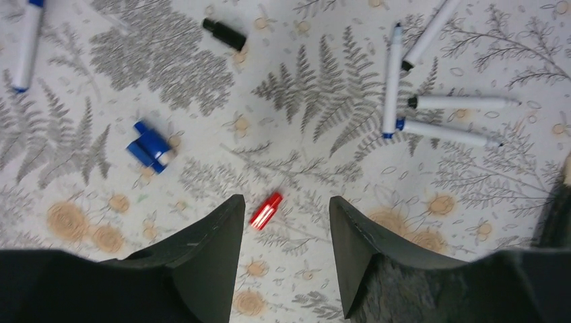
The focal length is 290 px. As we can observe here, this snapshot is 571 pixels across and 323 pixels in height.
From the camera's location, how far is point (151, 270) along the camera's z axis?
0.048 meters

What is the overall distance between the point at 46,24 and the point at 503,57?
14.27 inches

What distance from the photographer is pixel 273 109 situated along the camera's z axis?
0.238m

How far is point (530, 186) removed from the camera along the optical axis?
24.0 centimetres

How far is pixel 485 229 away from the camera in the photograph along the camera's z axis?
25.0 cm

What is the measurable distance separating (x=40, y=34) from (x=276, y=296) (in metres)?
0.303

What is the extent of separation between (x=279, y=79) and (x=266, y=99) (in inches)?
0.73

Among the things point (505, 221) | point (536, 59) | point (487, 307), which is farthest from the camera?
point (505, 221)

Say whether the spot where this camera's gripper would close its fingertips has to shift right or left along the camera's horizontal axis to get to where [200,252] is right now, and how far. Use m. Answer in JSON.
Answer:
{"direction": "left", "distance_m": 0.022}

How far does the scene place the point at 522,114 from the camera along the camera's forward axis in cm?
22.8

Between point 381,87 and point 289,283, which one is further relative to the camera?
point 289,283

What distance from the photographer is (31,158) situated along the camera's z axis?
259 mm

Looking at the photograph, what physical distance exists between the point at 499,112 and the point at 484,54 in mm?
47

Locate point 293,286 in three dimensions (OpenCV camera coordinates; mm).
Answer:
(5, 114, 272)

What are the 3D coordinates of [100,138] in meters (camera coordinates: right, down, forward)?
(-0.164, -0.023, 0.252)

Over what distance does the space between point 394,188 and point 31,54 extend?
0.322 meters

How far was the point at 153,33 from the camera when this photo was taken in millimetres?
231

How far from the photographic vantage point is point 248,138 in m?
0.245

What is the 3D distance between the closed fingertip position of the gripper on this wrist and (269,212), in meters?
0.101

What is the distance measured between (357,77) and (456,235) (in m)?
0.161

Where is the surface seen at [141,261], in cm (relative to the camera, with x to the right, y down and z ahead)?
(-3.3, 2.2, 6.6)

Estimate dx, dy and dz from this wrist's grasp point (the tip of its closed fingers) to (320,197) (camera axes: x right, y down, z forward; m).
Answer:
(0.028, 0.010, 0.103)

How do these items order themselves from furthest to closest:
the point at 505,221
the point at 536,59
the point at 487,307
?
1. the point at 505,221
2. the point at 536,59
3. the point at 487,307

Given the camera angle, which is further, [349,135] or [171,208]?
[171,208]

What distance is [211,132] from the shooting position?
0.805 feet

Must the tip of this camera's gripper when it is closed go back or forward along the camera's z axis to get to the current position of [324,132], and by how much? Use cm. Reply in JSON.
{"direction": "forward", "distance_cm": 9.1}
